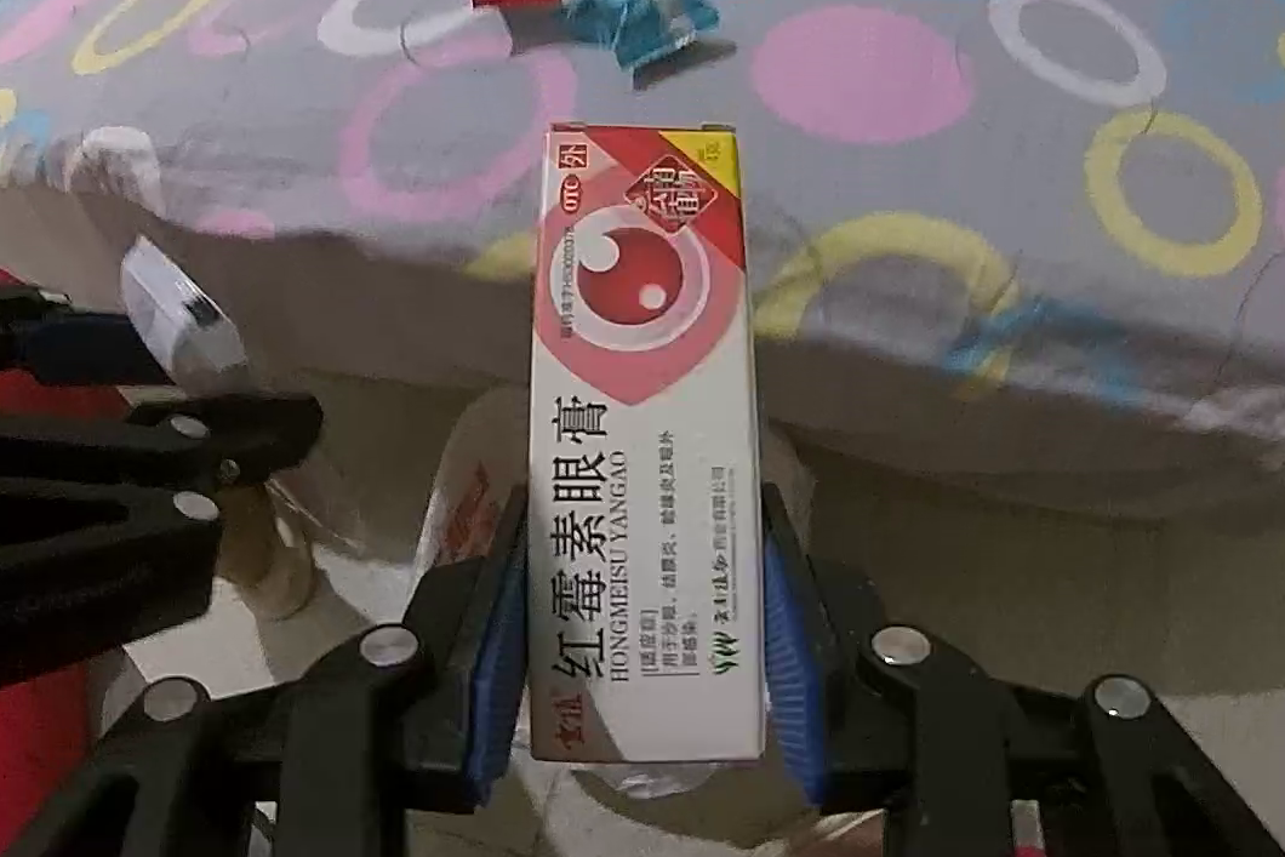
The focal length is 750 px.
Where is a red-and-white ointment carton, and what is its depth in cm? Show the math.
Position in the image: (641, 446)
Edge pixels: (528, 445), (757, 443)
Span in the image = sqrt((757 - 528)^2 + (445 - 443)^2) = 229 px
Real span: about 3.3 cm
Distance from the camera = focal length * real span / span in the image = 750 * 3.3 / 229 = 10.8 cm
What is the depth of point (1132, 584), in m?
0.600
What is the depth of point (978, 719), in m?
0.062
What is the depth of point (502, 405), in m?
0.493
